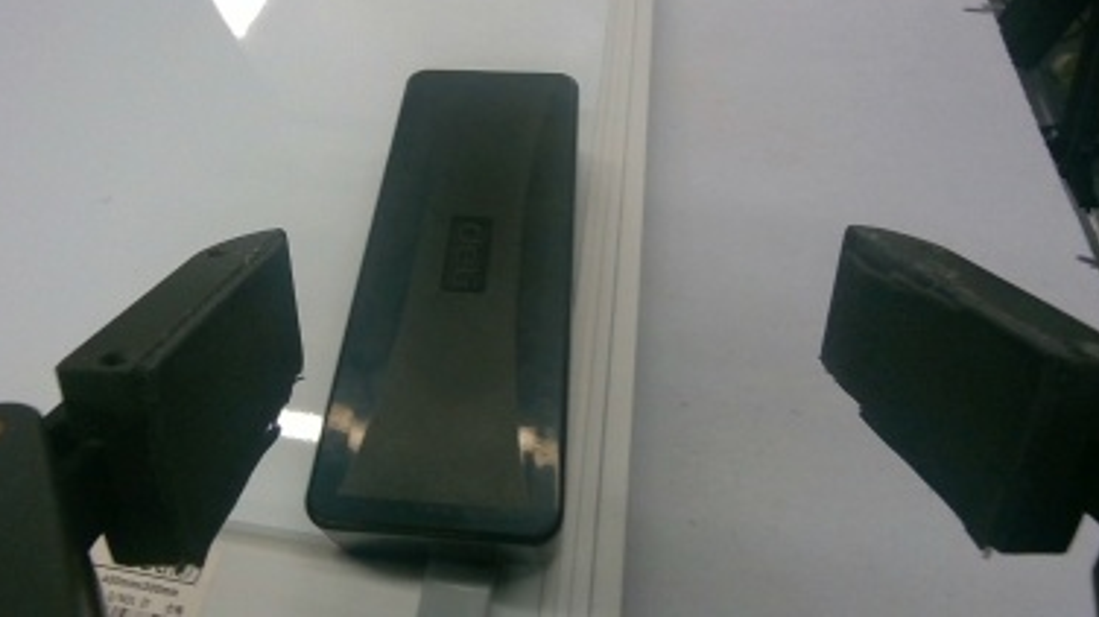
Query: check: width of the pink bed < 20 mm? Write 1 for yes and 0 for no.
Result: not in view
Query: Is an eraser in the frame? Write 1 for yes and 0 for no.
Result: 1
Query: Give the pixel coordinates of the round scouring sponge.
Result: not found
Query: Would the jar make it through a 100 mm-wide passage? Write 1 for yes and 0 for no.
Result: no jar visible
